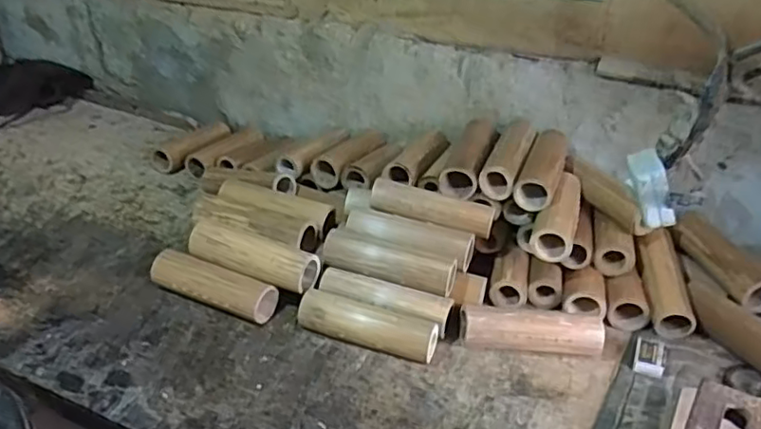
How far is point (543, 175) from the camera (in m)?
0.91
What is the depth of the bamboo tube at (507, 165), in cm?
96.6
